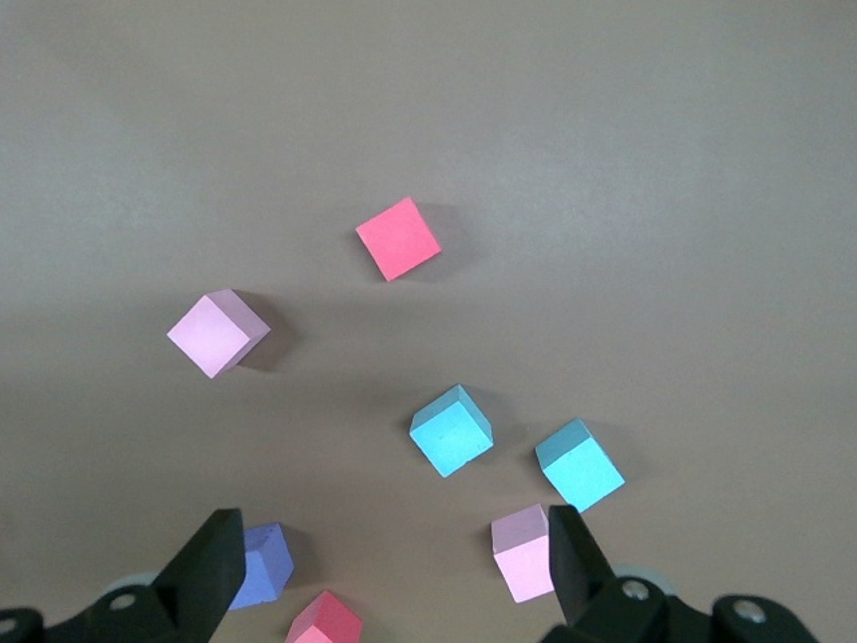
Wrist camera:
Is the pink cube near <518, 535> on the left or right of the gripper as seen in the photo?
right
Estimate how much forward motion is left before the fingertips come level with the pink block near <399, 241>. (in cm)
33.6
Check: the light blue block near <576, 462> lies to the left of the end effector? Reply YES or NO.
NO.
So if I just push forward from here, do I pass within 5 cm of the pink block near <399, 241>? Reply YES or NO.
NO.
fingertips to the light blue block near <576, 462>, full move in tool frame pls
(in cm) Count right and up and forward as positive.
15.5, -11.5, 32.9
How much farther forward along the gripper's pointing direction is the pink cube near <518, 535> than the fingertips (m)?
0.353
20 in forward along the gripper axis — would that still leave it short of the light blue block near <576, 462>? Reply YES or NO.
NO.
